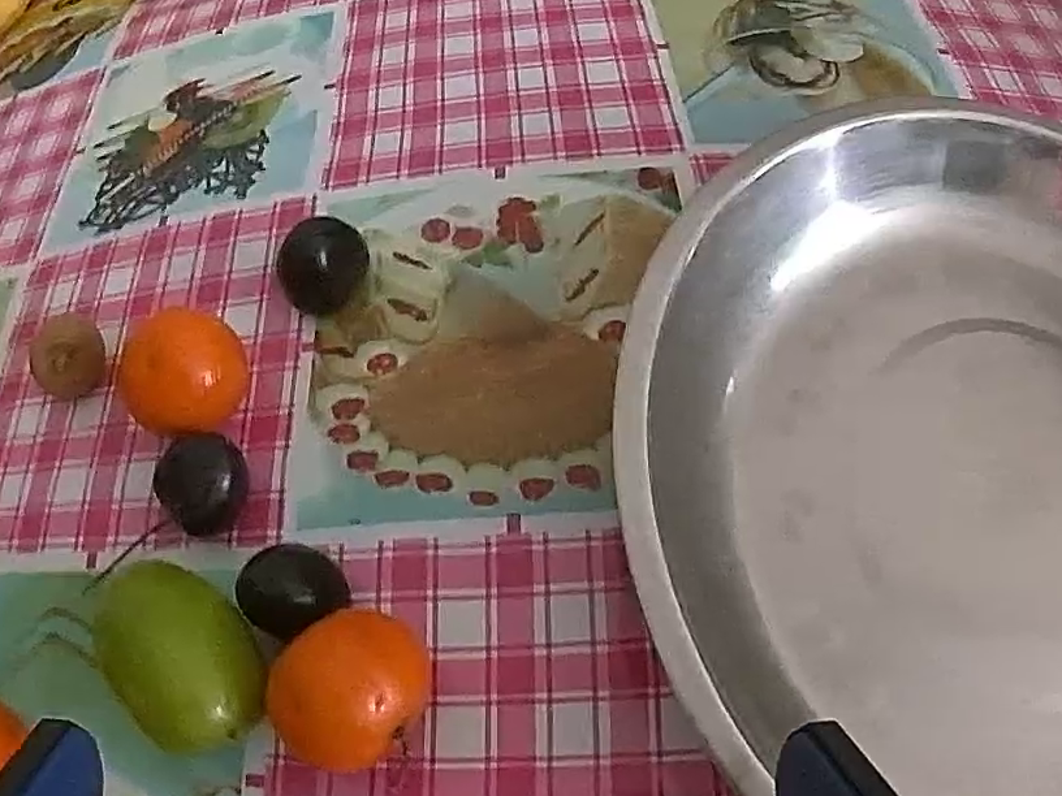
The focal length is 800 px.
Question: depth from camera for the steel bowl
Answer in centimeters. Round it. Number only.
Answer: 17

Question: Measured side to side, is the orange at <346, 682> larger than 8.5 cm? Answer yes or no.
Answer: no

Question: The orange at <346, 682> is how far from the camera in centimeters? Round it. Number only.
Answer: 16

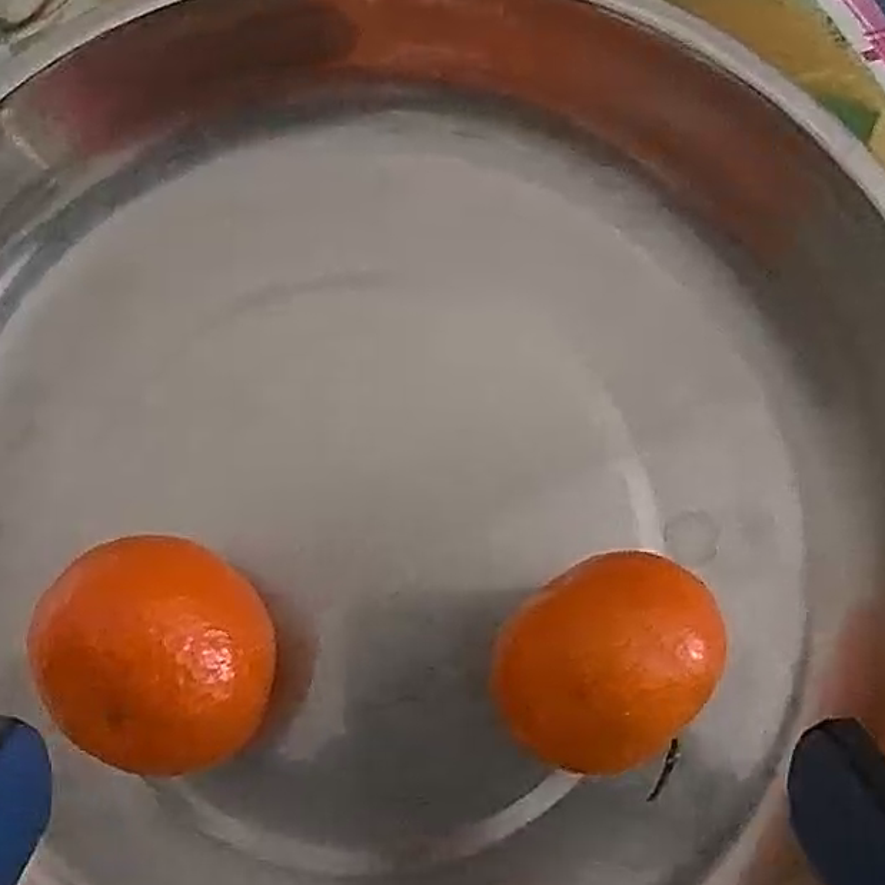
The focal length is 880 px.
Question: depth from camera for the orange at <612, 655>
Answer in centimeters. Round it. Number only.
Answer: 12

Question: The round silver metal dish is how far from the camera in centimeters? Round it. Number only.
Answer: 17

